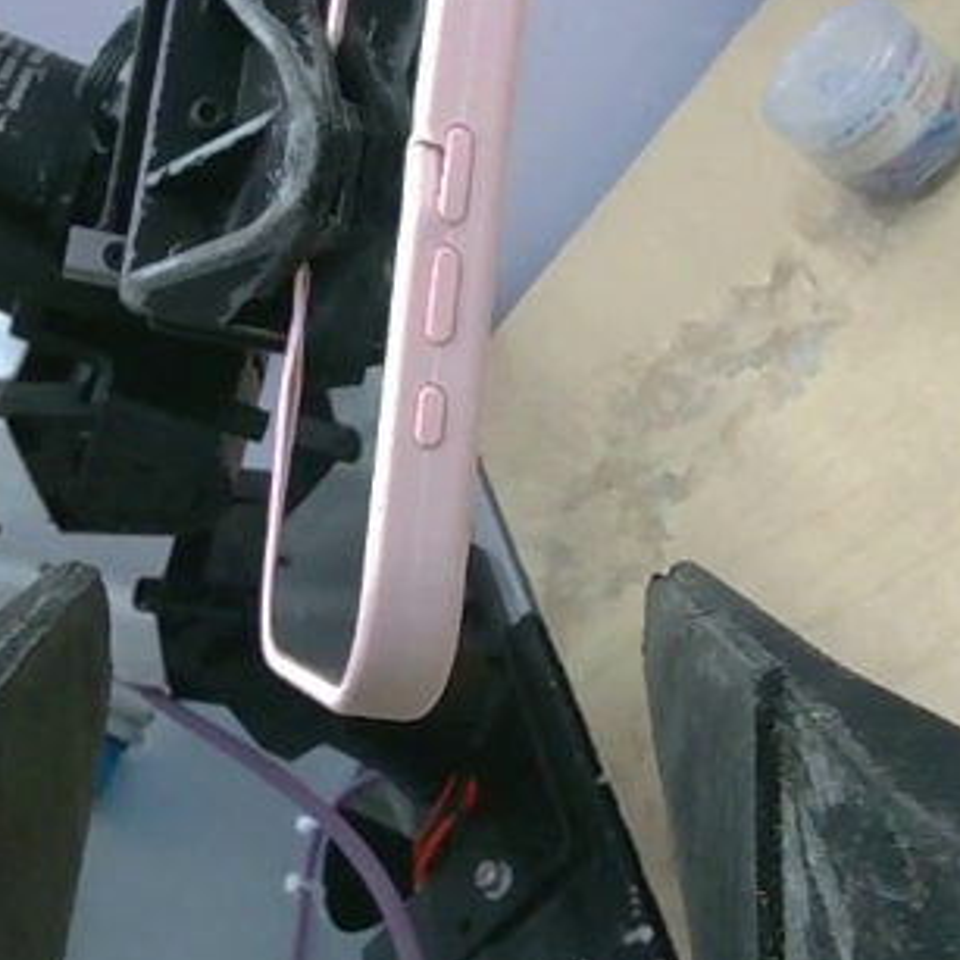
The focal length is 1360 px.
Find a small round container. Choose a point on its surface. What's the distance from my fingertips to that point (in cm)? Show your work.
Where the fingertips would meet: pixel (376, 592), depth ≈ 15.0 cm
Small round container: pixel (877, 101), depth ≈ 46.9 cm
Ahead = object depth − fingertip depth = 46.9 − 15.0 = 31.9 cm
Right of the fingertips ≈ 17.0 cm
Down from the fingertips ≈ -13.7 cm
Distance = √(ahead² + right² + down²) = √(31.9² + 17.0² + (-13.7)²) = 38.7 cm
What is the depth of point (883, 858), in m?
0.08
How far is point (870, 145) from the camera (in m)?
0.48
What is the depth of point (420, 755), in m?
0.52
